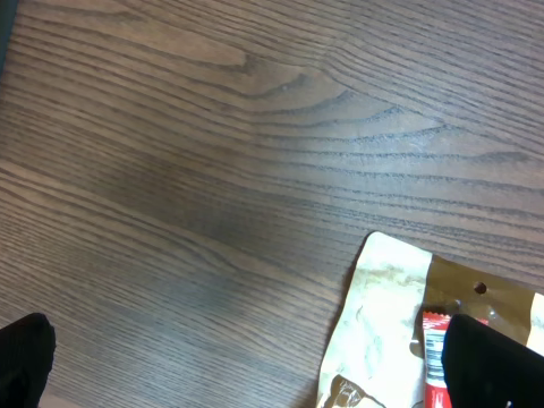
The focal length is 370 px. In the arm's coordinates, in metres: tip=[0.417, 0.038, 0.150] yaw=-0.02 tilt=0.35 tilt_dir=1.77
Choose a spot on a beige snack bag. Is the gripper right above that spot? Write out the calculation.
Beige snack bag: pixel (379, 329)
Spot straight below the gripper: (260, 229)
Offset right in the picture ≈ 0.081 m
Offset up in the picture ≈ -0.064 m
Picture right, in the arm's axes = (cos(yaw), sin(yaw)) = (cos(-0.02), sin(-0.02)) = (1.000, -0.020)
Picture up, in the arm's axes = (-sin(yaw), cos(yaw)) = (0.020, 1.000)
Move = offset right × picture right + offset up × picture up = 0.081 × (1.000, -0.020) + (-0.064) × (0.020, 1.000) = (0.080, -0.066) m
Target = tip + move = (0.417, 0.038) + (0.080, -0.066) = (0.497, -0.028) m
Distance to move = √(0.080² + (-0.066)²) = 0.104 m
Lined up (within 0.02 m)? 0.104 ≥ 0.02, so no
